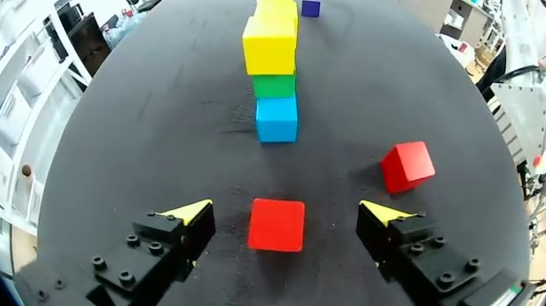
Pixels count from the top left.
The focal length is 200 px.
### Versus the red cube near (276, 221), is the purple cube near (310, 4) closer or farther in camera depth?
farther

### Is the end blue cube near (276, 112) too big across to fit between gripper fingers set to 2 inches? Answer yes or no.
no

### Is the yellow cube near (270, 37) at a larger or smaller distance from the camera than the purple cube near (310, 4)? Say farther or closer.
closer

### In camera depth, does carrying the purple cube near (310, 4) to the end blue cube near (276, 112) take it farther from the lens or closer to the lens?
closer

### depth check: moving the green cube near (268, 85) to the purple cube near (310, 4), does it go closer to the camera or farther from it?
farther

